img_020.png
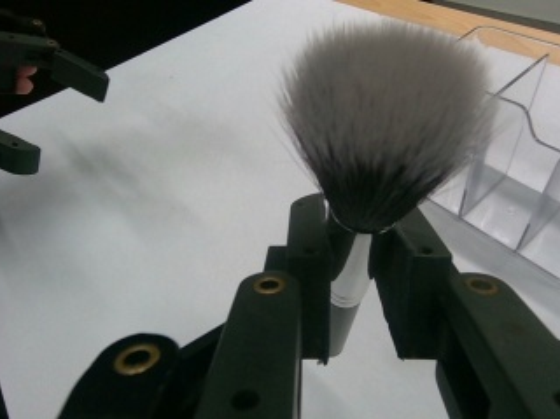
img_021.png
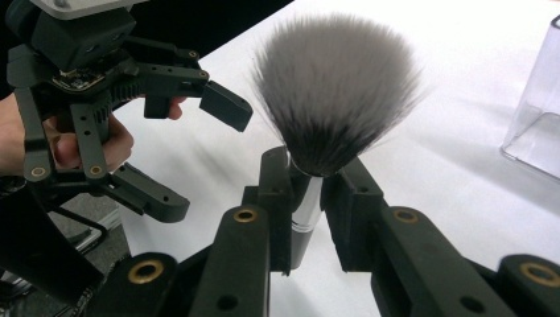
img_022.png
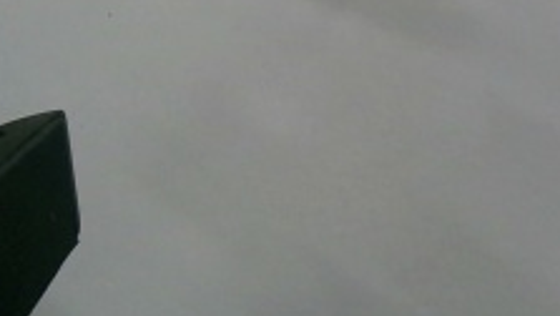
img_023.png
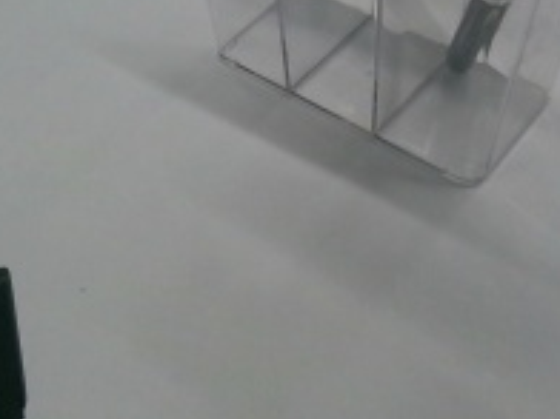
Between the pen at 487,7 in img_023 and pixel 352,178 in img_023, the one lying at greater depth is pixel 352,178 in img_023.
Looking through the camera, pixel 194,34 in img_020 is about 52 centimetres away.
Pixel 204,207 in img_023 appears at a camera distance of 23 centimetres.
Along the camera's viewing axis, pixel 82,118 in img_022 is 21 centimetres out.
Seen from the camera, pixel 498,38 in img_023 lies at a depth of 17 centimetres.
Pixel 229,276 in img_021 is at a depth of 5 centimetres.
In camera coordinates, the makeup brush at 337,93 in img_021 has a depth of 7 centimetres.
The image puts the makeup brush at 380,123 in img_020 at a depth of 6 centimetres.
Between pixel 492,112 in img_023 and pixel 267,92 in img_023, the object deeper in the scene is pixel 267,92 in img_023.
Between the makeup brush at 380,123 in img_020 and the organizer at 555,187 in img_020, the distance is 16 centimetres.
